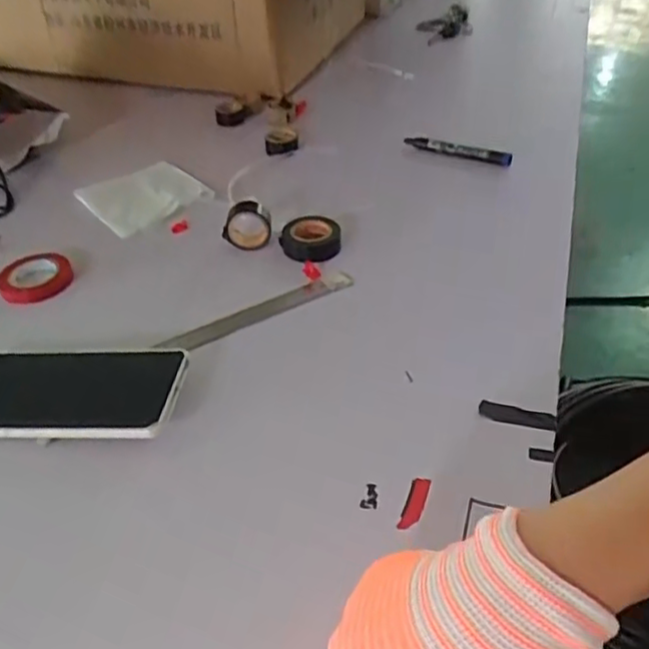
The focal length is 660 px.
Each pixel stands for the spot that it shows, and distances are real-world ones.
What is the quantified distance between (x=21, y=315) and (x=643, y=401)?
1.020m

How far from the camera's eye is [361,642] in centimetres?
24.9

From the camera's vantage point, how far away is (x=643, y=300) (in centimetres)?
162.0

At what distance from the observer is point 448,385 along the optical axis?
965 mm

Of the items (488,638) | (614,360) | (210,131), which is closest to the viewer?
(488,638)

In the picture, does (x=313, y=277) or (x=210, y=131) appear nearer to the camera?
(x=313, y=277)

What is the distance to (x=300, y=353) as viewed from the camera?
535 millimetres

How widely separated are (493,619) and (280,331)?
0.335m

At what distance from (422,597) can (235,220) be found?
41.4 centimetres

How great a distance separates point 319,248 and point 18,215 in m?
0.331

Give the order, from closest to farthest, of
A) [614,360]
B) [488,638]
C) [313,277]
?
[488,638], [313,277], [614,360]

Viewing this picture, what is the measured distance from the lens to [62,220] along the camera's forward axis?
67.0 cm

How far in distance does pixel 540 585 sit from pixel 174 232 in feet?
1.623

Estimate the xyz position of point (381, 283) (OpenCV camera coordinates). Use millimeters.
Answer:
(74, -53, 868)

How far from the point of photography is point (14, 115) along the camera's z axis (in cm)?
71.8

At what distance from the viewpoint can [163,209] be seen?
2.151ft

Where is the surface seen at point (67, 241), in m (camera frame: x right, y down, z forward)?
(-0.245, -0.079, 0.628)

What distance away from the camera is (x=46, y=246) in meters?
0.629

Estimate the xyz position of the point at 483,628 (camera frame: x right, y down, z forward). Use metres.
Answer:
(0.054, 0.103, 0.222)

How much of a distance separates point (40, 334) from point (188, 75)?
53.9 cm

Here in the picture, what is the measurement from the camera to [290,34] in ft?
3.396

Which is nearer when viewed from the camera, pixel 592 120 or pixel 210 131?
pixel 210 131

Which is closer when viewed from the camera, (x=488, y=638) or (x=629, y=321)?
(x=488, y=638)
